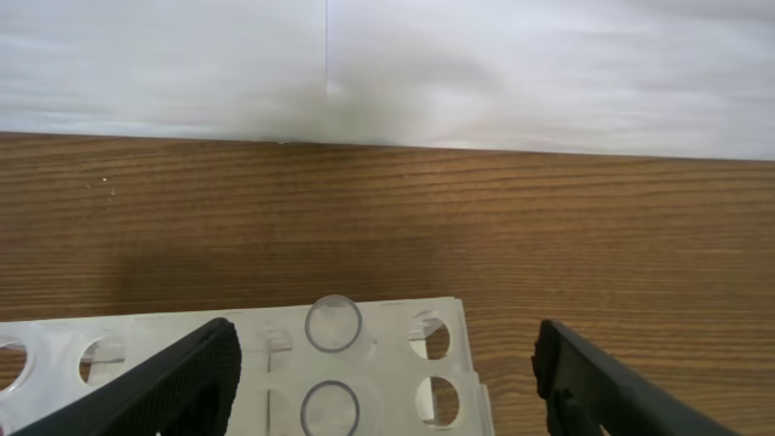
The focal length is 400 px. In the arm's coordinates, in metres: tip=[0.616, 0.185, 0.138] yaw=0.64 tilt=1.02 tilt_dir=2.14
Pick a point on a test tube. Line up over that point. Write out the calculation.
Test tube: at (332, 325)
Spot straight below the gripper: (369, 376)
Offset right in the picture ≈ -0.015 m
Offset up in the picture ≈ 0.018 m
Picture right, in the arm's axes = (cos(yaw), sin(yaw)) = (cos(0.64), sin(0.64)) = (0.802, 0.597)
Picture up, in the arm's axes = (-sin(yaw), cos(yaw)) = (-0.597, 0.802)
Move = offset right · picture right + offset up · picture up = -0.015 · (0.802, 0.597) + 0.018 · (-0.597, 0.802) = (-0.023, 0.005) m
Target = tip + move = (0.616, 0.185) + (-0.023, 0.005) = (0.593, 0.190) m
Distance to move = √((-0.023)² + 0.005²) = 0.024 m
Lined up already (within 0.02 m)? 0.024 ≥ 0.02, so no
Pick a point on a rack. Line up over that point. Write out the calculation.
Rack: at (382, 369)
Spot straight below the gripper: (369, 376)
Offset right in the picture ≈ 0.005 m
Offset up in the picture ≈ 0.003 m
Picture right, in the arm's axes = (cos(yaw), sin(yaw)) = (cos(0.64), sin(0.64)) = (0.802, 0.597)
Picture up, in the arm's axes = (-sin(yaw), cos(yaw)) = (-0.597, 0.802)
Move = offset right · picture right + offset up · picture up = 0.005 · (0.802, 0.597) + 0.003 · (-0.597, 0.802) = (0.002, 0.005) m
Target = tip + move = (0.616, 0.185) + (0.002, 0.005) = (0.618, 0.190) m
Distance to move = √(0.002² + 0.005²) = 0.005 m
Lined up already (within 0.02 m)? 0.005 < 0.02, so yes
